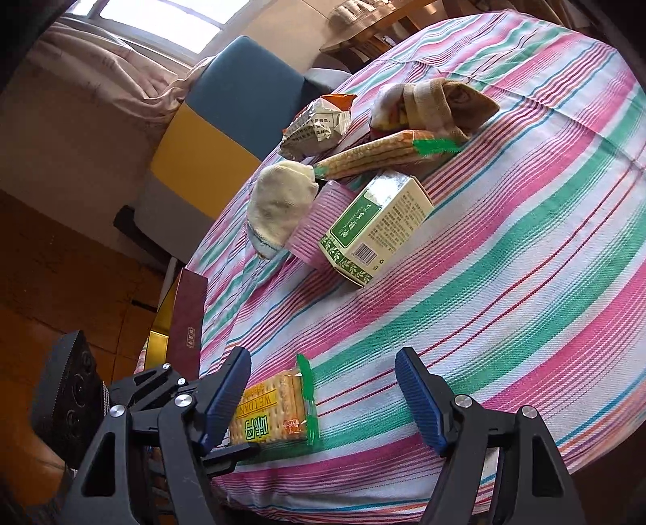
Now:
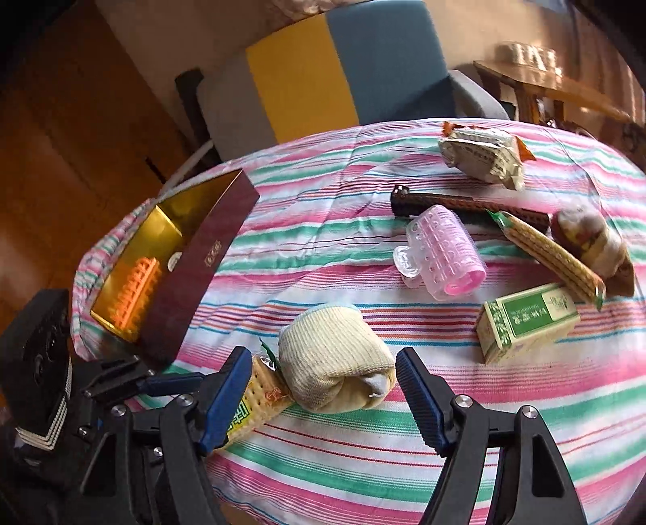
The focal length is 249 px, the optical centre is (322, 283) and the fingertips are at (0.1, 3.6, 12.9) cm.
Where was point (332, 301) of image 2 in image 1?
[259, 317]
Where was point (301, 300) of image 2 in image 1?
[243, 331]
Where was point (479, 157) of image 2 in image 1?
[305, 138]
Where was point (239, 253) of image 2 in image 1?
[208, 327]
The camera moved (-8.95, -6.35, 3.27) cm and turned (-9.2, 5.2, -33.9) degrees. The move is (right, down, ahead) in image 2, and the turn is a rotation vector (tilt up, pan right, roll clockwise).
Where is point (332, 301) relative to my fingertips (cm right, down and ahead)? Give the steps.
Same point in image 1: (259, 317)
Lens distortion: small
Corrected for the turn = (259, 317) rotated by (9.2, -5.2, 33.9) degrees = (238, 231)
Parallax in x = 238 − 332 = -94 px
Pixels from centre = 238 − 322 = -84 px
Depth = (focal length × move right − pixels from centre × move ahead) / parallax = (249 × (-8.95) − (-84) × 3.27) / (-94) = (-2228.55 − (-274.68)) / (-94) = -1953.87 / (-94) = 20.8 cm
Right of the camera = (x − centre x) × depth / focal length = (332 − 322) × 20.8 / 249 = 0.8 cm
Down from the camera = (y − centre y) × depth / focal length = (301 − 283) × 20.8 / 249 = 1.5 cm
Offset = (right, down, depth) − fingertips = (0.8, 1.5, 20.8) − (0.1, 3.6, 12.9) = (0.7, -2.1, 7.9) cm
Would closing now pinch that exact spot? no
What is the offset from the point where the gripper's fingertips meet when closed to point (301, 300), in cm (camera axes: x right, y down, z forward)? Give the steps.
Same point in image 1: (243, 331)
Lens distortion: small
Corrected for the turn = (243, 331) rotated by (9.2, -5.2, 33.9) degrees = (216, 233)
Parallax in x = 216 − 301 = -85 px
Pixels from centre = 216 − 322 = -106 px
Depth = (focal length × move right − pixels from centre × move ahead) / parallax = (249 × (-8.95) − (-106) × 3.27) / (-85) = (-2228.55 − (-346.62)) / (-85) = -1881.93 / (-85) = 22.1 cm
Right of the camera = (x − centre x) × depth / focal length = (301 − 322) × 22.1 / 249 = -1.9 cm
Down from the camera = (y − centre y) × depth / focal length = (300 − 283) × 22.1 / 249 = 1.5 cm
Offset = (right, down, depth) − fingertips = (-1.9, 1.5, 22.1) − (0.1, 3.6, 12.9) = (-2.0, -2.1, 9.2) cm
Would closing now pinch that exact spot? no
